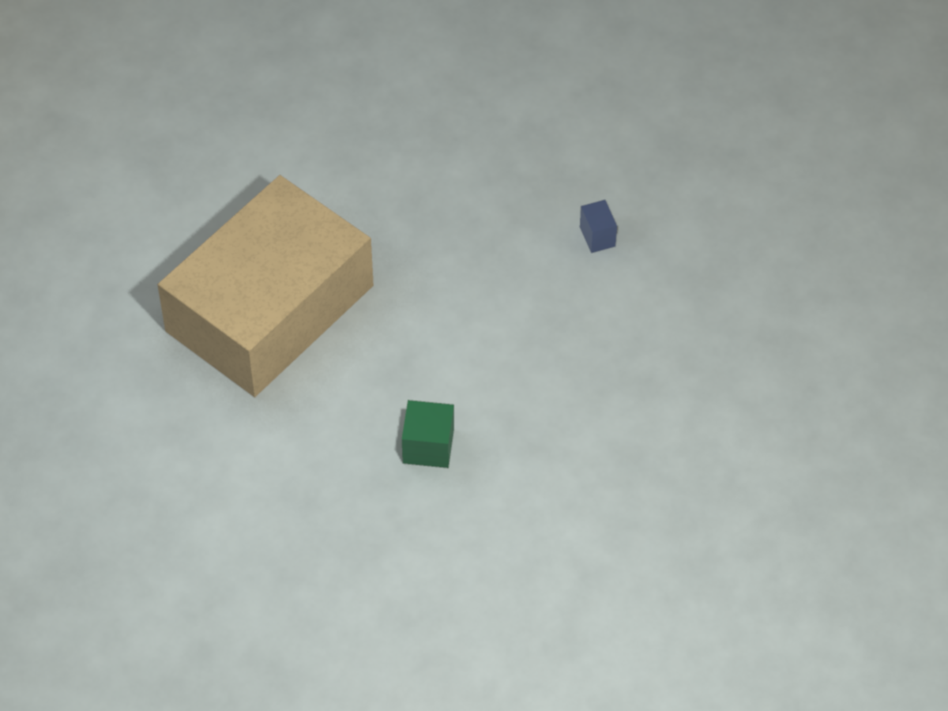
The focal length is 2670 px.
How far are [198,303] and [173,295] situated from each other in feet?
0.101

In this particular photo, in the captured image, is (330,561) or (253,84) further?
(253,84)

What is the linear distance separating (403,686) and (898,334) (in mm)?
709

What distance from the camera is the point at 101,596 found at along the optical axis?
2834mm

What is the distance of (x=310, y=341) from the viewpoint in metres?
3.008

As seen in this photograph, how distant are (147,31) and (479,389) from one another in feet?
2.173

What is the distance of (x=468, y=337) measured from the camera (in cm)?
301.9

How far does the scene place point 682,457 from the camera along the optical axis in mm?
2931

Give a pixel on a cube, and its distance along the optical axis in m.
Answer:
(427, 434), 2.888 m

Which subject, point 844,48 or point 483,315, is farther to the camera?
point 844,48

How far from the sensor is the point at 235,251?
296.9 cm

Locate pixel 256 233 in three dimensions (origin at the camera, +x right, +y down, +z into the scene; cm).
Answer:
(-24.3, -13.6, 298.3)

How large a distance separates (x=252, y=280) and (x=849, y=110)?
77.1 centimetres

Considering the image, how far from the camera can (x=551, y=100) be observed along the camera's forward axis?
3211 millimetres

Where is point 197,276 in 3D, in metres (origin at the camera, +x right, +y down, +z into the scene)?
(-0.306, -0.087, 2.950)

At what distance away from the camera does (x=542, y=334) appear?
9.914 feet

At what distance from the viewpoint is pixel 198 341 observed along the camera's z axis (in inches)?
117.13

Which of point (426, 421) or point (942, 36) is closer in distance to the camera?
point (426, 421)
